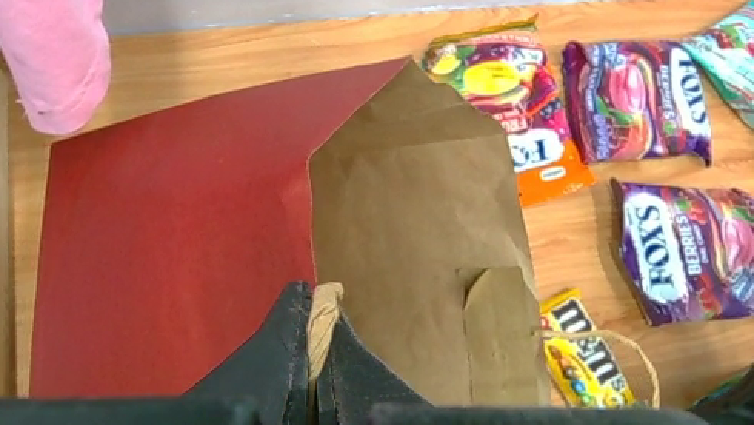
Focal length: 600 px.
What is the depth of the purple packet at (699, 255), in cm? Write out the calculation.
Physical span ≈ 11.8 cm
Endpoints: (695, 189), (703, 318)
Span in pixels = sqrt((703 - 695)^2 + (318 - 189)^2) = 129 px
Distance from the camera = focal length * physical span / span in pixels = 600 * 11.8 / 129 = 54.9 cm
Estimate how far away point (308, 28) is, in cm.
57.6
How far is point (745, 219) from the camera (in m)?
0.535
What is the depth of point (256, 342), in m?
0.104
